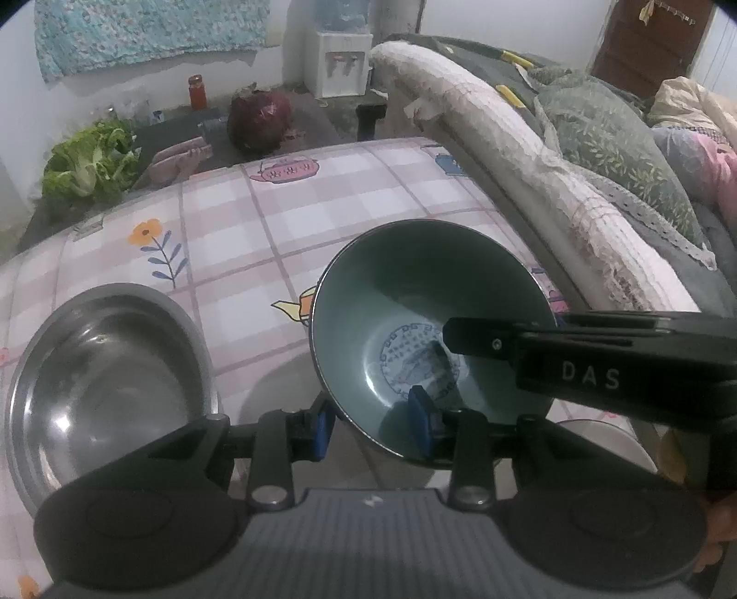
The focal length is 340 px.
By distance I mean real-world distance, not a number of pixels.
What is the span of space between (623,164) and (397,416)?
39.0 centimetres

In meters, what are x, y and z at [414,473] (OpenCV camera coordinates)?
(0.026, 0.095, 0.187)

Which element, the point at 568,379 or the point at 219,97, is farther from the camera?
the point at 219,97

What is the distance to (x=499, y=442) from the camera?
0.287ft

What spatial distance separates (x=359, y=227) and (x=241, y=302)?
12.0cm

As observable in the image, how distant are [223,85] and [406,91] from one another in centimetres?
145.1

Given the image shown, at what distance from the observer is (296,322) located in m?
0.235

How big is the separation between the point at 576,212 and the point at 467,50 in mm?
527

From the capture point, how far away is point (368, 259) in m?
0.158

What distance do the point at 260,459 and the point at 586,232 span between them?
327mm

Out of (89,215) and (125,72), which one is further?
(125,72)

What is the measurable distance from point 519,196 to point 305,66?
66.54 inches

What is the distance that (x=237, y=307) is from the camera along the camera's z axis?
0.236 metres

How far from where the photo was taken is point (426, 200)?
326 millimetres

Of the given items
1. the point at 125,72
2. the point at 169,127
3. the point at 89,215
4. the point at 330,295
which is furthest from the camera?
the point at 125,72

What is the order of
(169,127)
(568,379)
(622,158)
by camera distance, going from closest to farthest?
(568,379), (622,158), (169,127)

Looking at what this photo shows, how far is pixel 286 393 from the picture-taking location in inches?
8.12

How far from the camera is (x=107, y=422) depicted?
173mm

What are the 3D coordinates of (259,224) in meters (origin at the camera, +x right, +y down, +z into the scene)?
(-0.098, -0.078, 0.284)

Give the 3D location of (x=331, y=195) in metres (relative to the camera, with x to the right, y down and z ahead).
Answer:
(-0.038, -0.113, 0.315)

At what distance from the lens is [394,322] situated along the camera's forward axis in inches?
6.98

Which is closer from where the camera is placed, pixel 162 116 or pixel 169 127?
pixel 169 127

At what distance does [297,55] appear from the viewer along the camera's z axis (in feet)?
4.566
